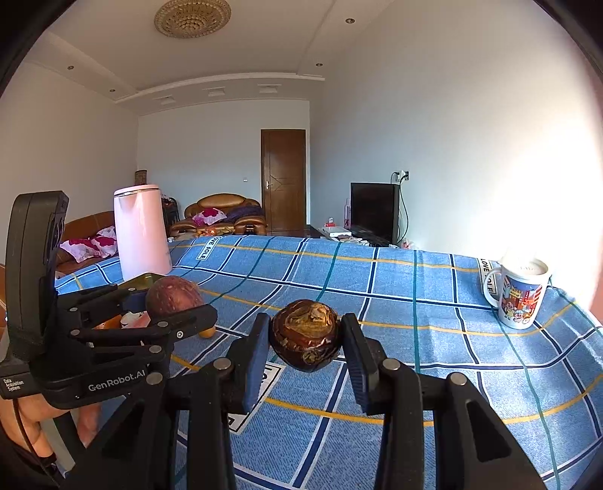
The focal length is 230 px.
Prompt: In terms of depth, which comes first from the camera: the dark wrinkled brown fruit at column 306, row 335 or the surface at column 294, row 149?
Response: The dark wrinkled brown fruit at column 306, row 335.

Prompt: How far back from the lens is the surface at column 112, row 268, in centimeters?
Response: 45.1 centimeters.

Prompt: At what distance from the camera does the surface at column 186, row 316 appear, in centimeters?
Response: 13.8 centimeters.

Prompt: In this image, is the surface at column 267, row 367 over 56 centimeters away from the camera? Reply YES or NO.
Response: NO.

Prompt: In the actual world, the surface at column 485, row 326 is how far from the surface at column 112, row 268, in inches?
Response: 31.6 inches.

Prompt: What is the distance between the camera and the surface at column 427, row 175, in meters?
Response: 1.345 meters.

